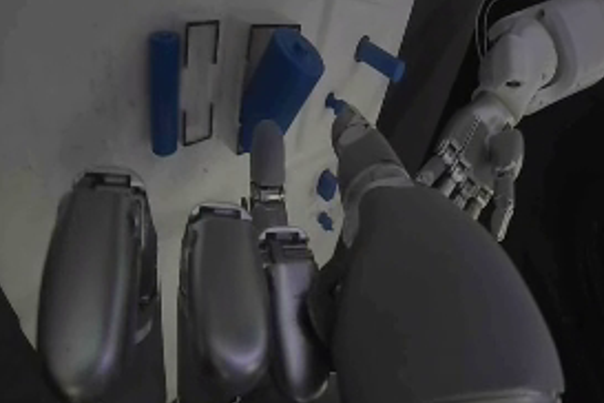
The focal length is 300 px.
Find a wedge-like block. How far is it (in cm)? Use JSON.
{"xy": [277, 80], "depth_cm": 16.1}
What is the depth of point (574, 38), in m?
0.302
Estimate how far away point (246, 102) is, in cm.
17.8
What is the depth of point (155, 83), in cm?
12.6
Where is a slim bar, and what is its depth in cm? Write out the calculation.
Location: (160, 89)
Endpoints: (164, 32), (164, 156)
Apparent size = 156 − 32 = 124 px
True size ≈ 5.3 cm
Distance = focal length × true size / apparent size = 300 × 5.3 / 124 = 12.8 cm
